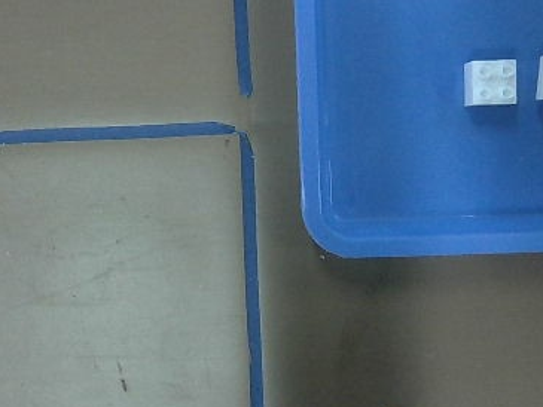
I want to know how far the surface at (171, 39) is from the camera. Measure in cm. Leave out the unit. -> 51.4
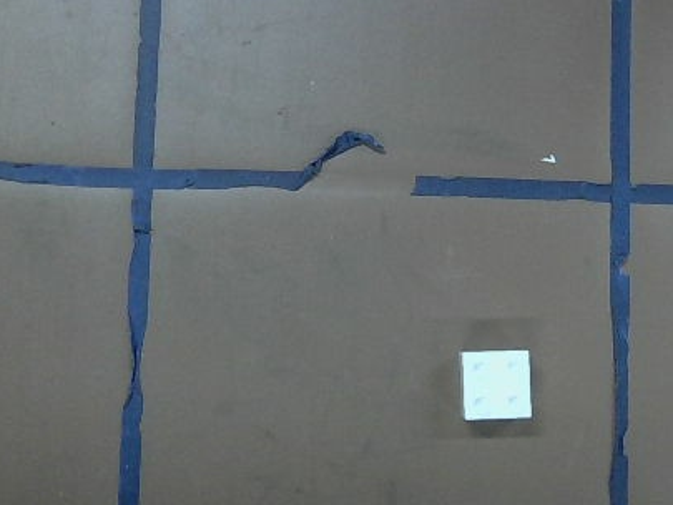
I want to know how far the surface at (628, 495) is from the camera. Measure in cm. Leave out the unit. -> 35.7
